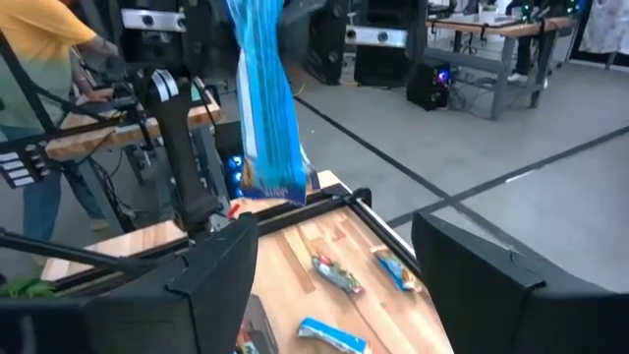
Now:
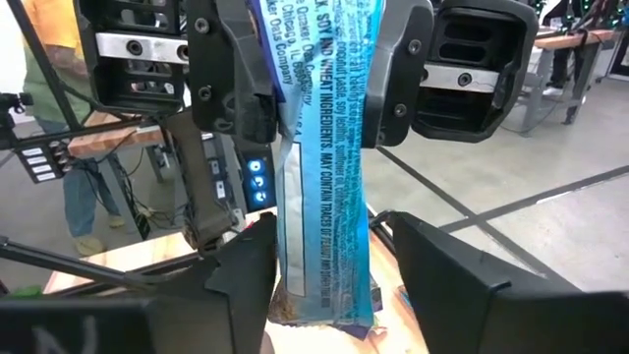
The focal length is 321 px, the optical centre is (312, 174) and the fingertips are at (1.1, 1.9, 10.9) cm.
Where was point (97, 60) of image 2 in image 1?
[122, 32]
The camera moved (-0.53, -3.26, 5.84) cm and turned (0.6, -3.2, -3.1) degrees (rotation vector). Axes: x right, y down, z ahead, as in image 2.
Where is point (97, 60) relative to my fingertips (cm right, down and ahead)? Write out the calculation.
In image 1: (122, 32)
Lens distortion: small
Corrected for the turn = (122, 32) rotated by (-0.6, 3.2, 3.1) degrees = (154, 31)
Disparity in x = 154 − 97 = 57 px
Pixels from centre = 154 − 312 = -158 px
Depth = (focal length × move right − pixels from centre × move ahead) ÷ disparity = (321 × (-0.53) − (-158) × 5.84) ÷ 57 = (-170.13 − (-922.72)) ÷ 57 = 752.59 ÷ 57 = 13.2 cm
Right of the camera = (x − centre x) × depth ÷ focal length = (97 − 312) × 13.2 ÷ 321 = -8.8 cm
Down from the camera = (y − centre y) × depth ÷ focal length = (60 − 174) × 13.2 ÷ 321 = -4.7 cm
Offset = (right, down, depth) − fingertips = (-8.8, -4.7, 13.2) − (1.1, 1.9, 10.9) = (-9.9, -6.6, 2.3) cm
Between the fingers? no
